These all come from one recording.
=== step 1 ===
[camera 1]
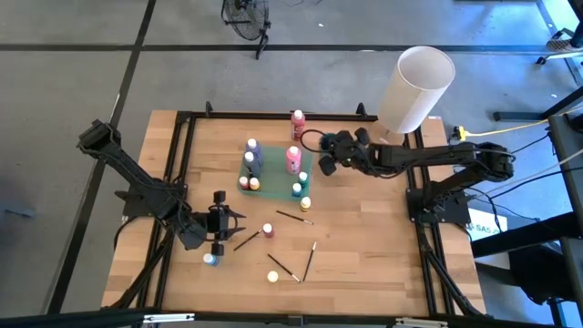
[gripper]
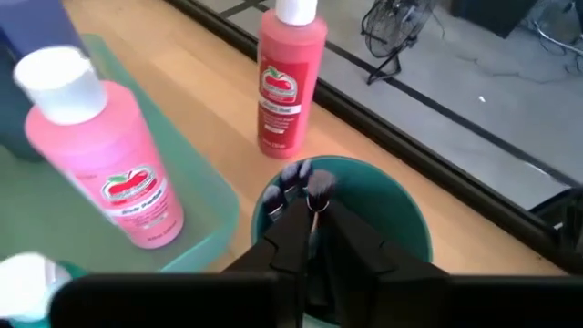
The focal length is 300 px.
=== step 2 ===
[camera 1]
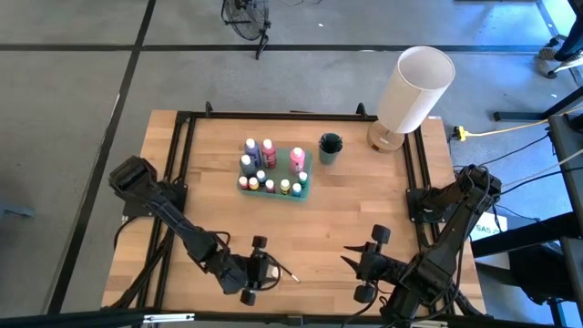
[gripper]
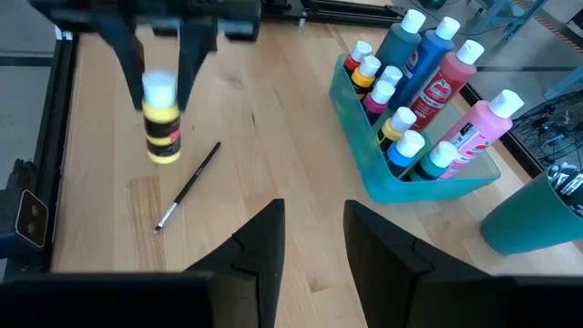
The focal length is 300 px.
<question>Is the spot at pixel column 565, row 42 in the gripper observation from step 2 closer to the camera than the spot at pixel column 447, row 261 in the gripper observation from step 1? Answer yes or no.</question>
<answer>No.</answer>
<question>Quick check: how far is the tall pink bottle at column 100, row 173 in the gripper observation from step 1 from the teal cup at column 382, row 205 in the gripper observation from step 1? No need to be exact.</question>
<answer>15 centimeters.</answer>
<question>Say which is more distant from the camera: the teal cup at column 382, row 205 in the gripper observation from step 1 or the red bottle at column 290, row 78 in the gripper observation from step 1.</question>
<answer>The red bottle.</answer>
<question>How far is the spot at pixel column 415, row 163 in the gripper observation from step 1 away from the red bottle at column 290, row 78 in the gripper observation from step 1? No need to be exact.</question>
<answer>18 centimeters.</answer>
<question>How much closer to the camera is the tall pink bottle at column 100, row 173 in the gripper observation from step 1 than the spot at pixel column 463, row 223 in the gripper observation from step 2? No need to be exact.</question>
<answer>28 centimeters.</answer>
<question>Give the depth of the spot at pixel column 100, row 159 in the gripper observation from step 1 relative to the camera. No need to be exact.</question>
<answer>14 centimeters.</answer>
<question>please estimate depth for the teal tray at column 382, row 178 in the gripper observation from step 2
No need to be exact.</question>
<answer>38 centimeters.</answer>
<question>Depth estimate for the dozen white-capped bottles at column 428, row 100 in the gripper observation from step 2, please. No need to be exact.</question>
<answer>46 centimeters.</answer>
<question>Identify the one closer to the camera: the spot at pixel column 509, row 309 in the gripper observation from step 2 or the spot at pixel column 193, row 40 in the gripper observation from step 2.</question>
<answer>The spot at pixel column 509, row 309 in the gripper observation from step 2.</answer>
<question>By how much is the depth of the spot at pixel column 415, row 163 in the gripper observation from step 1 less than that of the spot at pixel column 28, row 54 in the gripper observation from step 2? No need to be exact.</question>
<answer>115 centimeters.</answer>
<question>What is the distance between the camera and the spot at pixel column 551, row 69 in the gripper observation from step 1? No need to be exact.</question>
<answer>199 centimeters.</answer>
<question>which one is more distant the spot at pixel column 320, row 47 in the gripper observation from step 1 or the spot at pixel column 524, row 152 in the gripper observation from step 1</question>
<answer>The spot at pixel column 524, row 152 in the gripper observation from step 1.</answer>
